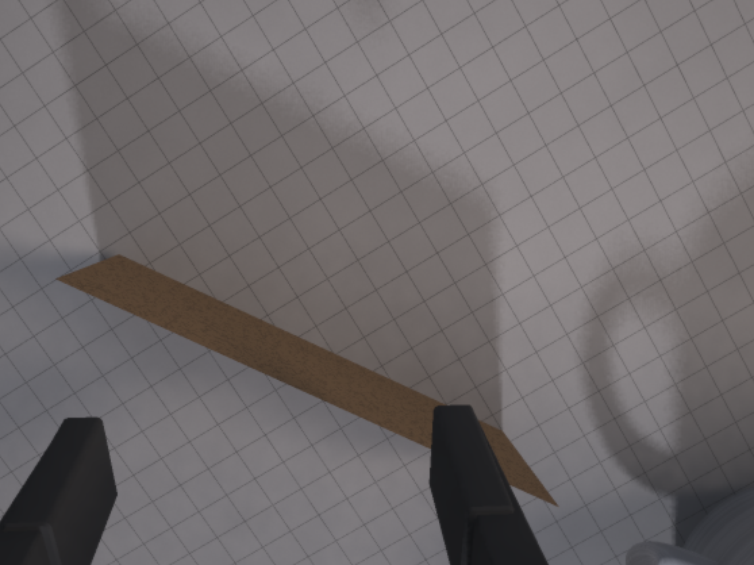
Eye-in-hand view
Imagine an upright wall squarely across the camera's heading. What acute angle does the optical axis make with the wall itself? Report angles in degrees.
11
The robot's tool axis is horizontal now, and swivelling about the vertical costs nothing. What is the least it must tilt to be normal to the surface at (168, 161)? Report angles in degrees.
90
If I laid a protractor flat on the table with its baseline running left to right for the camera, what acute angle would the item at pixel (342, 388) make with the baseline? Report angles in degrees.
26
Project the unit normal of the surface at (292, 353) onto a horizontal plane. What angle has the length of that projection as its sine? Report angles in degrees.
90
